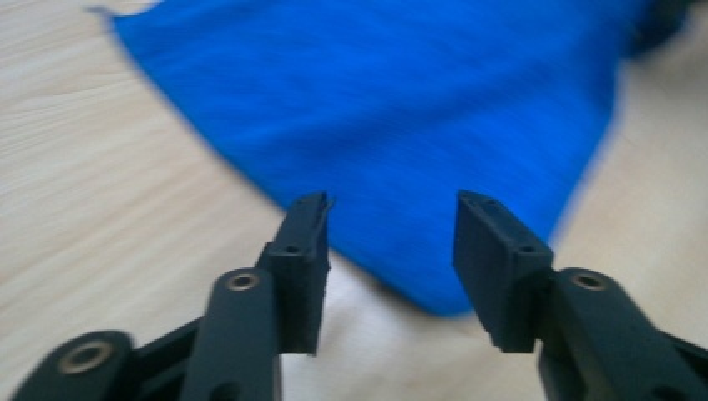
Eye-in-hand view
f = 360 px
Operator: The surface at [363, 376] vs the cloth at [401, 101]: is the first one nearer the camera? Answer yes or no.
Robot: Yes.
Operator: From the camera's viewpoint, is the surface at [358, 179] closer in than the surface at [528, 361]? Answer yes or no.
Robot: No.
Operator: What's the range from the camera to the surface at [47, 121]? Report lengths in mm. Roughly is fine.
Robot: 188 millimeters.
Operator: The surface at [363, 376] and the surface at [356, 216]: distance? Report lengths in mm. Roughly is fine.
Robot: 64 millimeters.
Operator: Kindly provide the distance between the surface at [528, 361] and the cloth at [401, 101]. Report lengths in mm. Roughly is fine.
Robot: 137 millimeters.
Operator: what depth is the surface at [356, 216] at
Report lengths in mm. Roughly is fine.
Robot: 159 millimeters.
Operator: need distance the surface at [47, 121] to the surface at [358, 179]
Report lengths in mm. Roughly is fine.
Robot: 167 millimeters.
